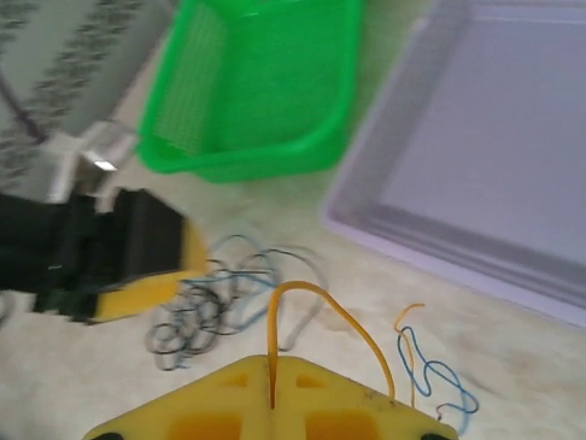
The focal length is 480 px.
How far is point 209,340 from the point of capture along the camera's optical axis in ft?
1.640

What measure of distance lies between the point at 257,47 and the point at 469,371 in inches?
20.20

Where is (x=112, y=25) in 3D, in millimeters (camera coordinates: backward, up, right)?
(-797, 338, -314)

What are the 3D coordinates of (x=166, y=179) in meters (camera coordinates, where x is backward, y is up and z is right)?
(-0.643, 0.056, -0.173)

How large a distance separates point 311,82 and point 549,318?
1.248ft

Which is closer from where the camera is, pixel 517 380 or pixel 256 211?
pixel 517 380

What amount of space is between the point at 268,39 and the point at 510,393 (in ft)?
1.775

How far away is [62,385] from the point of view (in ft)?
1.821

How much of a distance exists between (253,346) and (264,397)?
41.5 centimetres

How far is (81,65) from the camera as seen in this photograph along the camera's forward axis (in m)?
0.768

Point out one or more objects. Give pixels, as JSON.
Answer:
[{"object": "orange strand", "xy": [302, 285]}]

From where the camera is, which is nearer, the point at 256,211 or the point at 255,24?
the point at 256,211

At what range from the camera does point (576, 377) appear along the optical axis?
35.9 centimetres

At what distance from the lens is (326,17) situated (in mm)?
647

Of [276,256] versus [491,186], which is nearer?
[491,186]

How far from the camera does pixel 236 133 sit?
2.029 feet

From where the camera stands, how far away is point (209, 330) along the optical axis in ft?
1.657

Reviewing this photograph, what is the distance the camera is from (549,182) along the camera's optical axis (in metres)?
0.428
